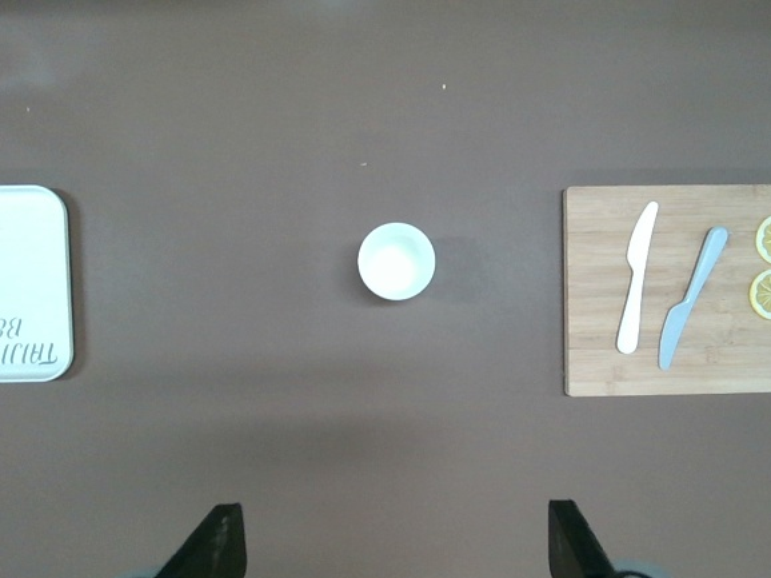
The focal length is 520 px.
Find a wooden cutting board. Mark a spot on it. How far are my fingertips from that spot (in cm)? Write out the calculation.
Where the fingertips would meet: at (395, 510), depth ≈ 16.4 cm
Wooden cutting board: at (706, 290), depth ≈ 58.4 cm
Ahead = object depth - fingertip depth = 58.4 - 16.4 = 42.0 cm
Right of the fingertips ≈ 32.5 cm
Down from the fingertips ≈ -9.6 cm
Distance = sqrt(ahead^2 + right^2 + down^2) = sqrt(42.0^2 + 32.5^2 + (-9.6)^2) = 54.0 cm
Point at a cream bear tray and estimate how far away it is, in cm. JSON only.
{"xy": [28, 284], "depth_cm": 58.6}
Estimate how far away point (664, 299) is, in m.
0.584
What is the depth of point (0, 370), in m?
0.586
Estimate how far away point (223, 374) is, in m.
0.594
